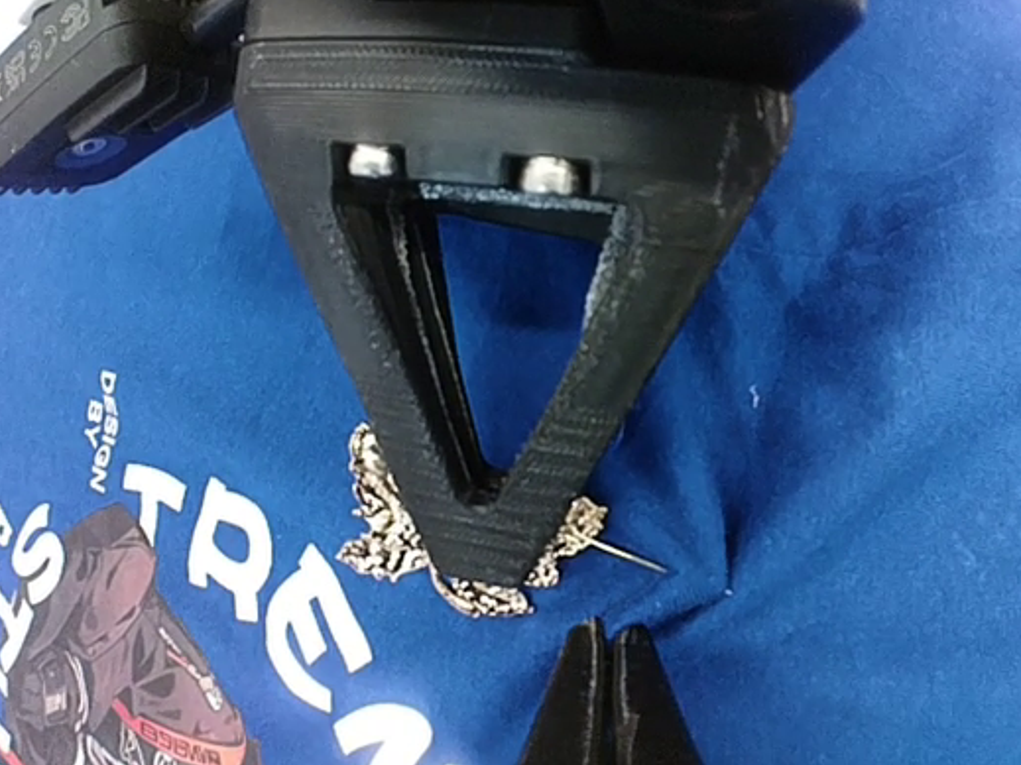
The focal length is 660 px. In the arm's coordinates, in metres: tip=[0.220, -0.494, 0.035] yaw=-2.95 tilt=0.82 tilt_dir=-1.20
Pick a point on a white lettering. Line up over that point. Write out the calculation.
White lettering: pixel (244, 579)
Going straight down, the gripper lands at: (634, 636)
Gap right in the image ≈ -0.094 m
Gap up in the image ≈ 0.005 m
Image right, in the arm's axes = (cos(yaw), sin(yaw)) = (cos(-2.95), sin(-2.95)) = (-0.982, -0.190)
Image up, in the arm's axes = (-sin(yaw), cos(yaw)) = (0.190, -0.982)
Move = gap right × image right + gap up × image up = -0.094 × (-0.982, -0.190) + 0.005 × (0.190, -0.982) = (0.093, 0.013) m
Goal = tip + move = (0.220, -0.494) + (0.093, 0.013) = (0.313, -0.481) m
Length of the move = √(0.093² + 0.013²) = 0.094 m
Already lined up (within 0.02 m)? 0.094 ≥ 0.02, so no
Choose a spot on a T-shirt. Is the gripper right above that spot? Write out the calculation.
T-shirt: pixel (913, 463)
Going straight down, the gripper lands at: (634, 636)
Gap right in the image ≈ 0.053 m
Gap up in the image ≈ 0.028 m
Image right, in the arm's axes = (cos(yaw), sin(yaw)) = (cos(-2.95), sin(-2.95)) = (-0.982, -0.190)
Image up, in the arm's axes = (-sin(yaw), cos(yaw)) = (0.190, -0.982)
Move = gap right × image right + gap up × image up = 0.053 × (-0.982, -0.190) + 0.028 × (0.190, -0.982) = (-0.047, -0.038) m
Goal = tip + move = (0.220, -0.494) + (-0.047, -0.038) = (0.173, -0.532) m
Length of the move = √((-0.047)² + (-0.038)²) = 0.060 m
Lined up (within 0.02 m)? 0.060 ≥ 0.02, so no
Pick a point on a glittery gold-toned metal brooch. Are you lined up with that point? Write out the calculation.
Glittery gold-toned metal brooch: pixel (388, 551)
Going straight down, the gripper lands at: (634, 636)
Gap right in the image ≈ -0.052 m
Gap up in the image ≈ 0.015 m
Image right, in the arm's axes = (cos(yaw), sin(yaw)) = (cos(-2.95), sin(-2.95)) = (-0.982, -0.190)
Image up, in the arm's axes = (-sin(yaw), cos(yaw)) = (0.190, -0.982)
Move = gap right × image right + gap up × image up = -0.052 × (-0.982, -0.190) + 0.015 × (0.190, -0.982) = (0.054, -0.005) m
Goal = tip + move = (0.220, -0.494) + (0.054, -0.005) = (0.274, -0.499) m
Length of the move = √(0.054² + (-0.005)²) = 0.054 m
Lined up (within 0.02 m)? 0.054 ≥ 0.02, so no
